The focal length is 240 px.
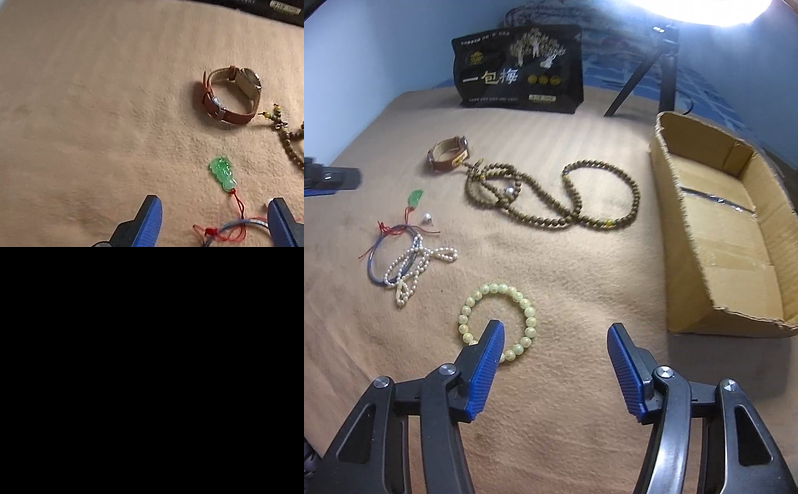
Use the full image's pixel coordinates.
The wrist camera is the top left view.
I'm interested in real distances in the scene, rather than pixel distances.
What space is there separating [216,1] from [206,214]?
28.4cm

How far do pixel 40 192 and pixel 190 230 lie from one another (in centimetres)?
13.4

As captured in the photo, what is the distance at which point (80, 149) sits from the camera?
0.212 meters

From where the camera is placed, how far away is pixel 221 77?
0.237 meters

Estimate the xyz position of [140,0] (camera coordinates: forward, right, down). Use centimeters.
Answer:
(31.6, -2.5, -17.4)

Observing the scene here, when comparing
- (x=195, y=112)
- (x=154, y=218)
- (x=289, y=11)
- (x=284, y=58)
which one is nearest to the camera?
(x=154, y=218)

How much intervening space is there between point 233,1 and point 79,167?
291 mm

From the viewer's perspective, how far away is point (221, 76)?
0.774ft

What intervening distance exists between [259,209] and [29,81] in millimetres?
270

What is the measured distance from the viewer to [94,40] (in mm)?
277

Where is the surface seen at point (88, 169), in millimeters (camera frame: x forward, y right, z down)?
(202, -55, 38)

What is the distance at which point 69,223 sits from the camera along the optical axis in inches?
7.12

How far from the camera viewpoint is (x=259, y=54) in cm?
26.3

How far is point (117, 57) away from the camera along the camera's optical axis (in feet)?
0.858

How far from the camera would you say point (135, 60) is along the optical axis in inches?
10.16

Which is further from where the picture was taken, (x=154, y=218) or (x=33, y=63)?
(x=33, y=63)

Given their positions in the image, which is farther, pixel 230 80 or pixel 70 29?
pixel 70 29

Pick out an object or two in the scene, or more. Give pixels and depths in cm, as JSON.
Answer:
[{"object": "green jade pendant", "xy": [221, 175], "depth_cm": 19.3}, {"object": "brown leather watch", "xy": [231, 96], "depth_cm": 23.3}, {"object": "tan blanket", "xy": [53, 112], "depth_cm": 23.1}]
